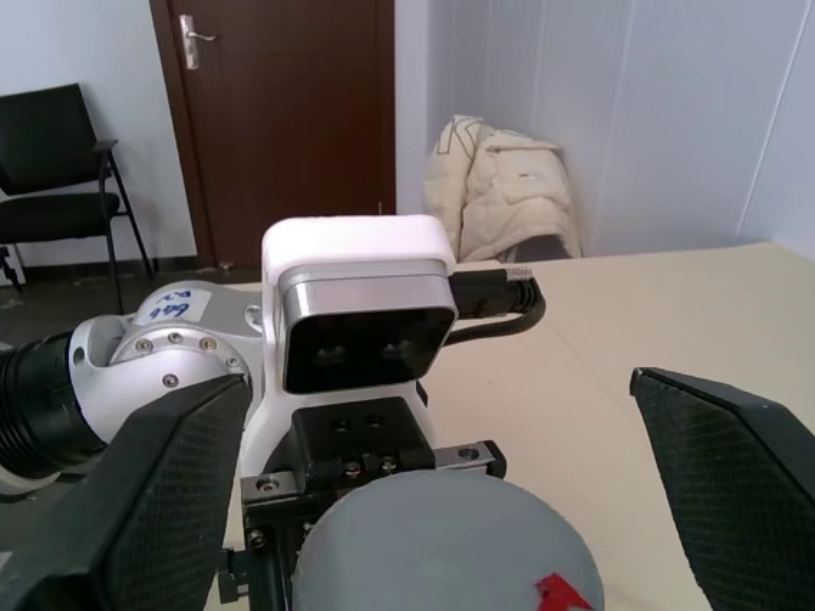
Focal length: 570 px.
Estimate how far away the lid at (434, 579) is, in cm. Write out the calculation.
Physical span ≈ 4.6 cm
Edges: (293, 579), (600, 579)
Span in pixels = 600 − 293 = 307 px
Depth = focal length × physical span ÷ span in pixels = 570 × 4.6 ÷ 307 = 8.5 cm
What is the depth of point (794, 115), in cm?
78.3
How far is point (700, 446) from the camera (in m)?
0.082
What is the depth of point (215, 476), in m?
0.083
